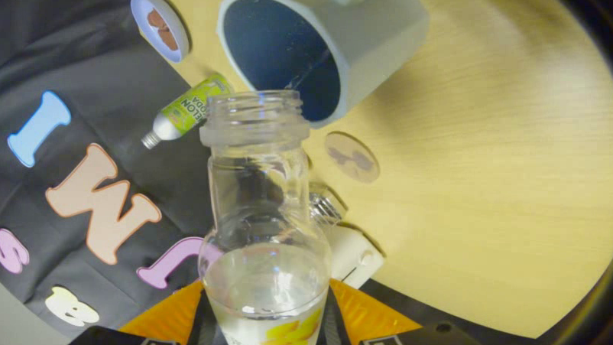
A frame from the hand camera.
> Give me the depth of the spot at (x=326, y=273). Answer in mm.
104 mm
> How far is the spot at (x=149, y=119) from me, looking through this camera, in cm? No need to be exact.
64 cm
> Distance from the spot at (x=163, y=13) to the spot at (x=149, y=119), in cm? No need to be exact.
47 cm
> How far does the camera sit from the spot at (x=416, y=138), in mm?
223 mm
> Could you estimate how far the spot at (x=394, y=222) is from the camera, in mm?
376 mm
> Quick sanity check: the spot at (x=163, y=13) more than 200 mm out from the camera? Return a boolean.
True
